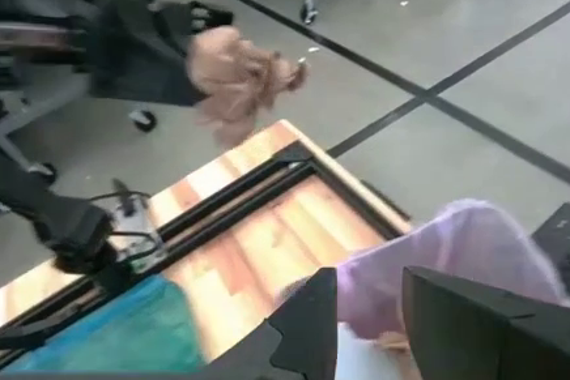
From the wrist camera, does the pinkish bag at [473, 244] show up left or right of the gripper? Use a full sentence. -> The pinkish bag is positioned to the gripper's right.
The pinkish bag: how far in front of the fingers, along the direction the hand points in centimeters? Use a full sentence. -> Measured along the approach axis, the fingertips are short of the pinkish bag by 20.9 cm.
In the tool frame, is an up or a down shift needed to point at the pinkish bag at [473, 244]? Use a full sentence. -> For pointing at the pinkish bag at [473, 244], the required vertical shift in the gripper's frame is down.
